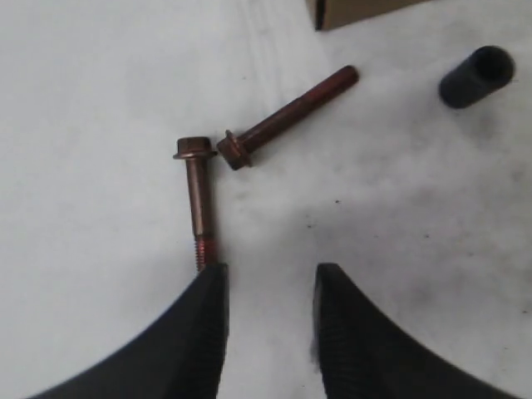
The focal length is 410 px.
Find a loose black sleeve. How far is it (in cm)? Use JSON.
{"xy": [476, 77], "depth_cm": 16.1}
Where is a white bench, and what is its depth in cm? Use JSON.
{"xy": [100, 100], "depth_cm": 20.4}
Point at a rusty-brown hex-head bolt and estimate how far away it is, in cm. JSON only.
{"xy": [198, 208], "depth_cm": 18.6}
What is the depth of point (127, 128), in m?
0.202
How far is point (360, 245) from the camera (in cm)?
19.0
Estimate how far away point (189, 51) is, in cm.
20.3
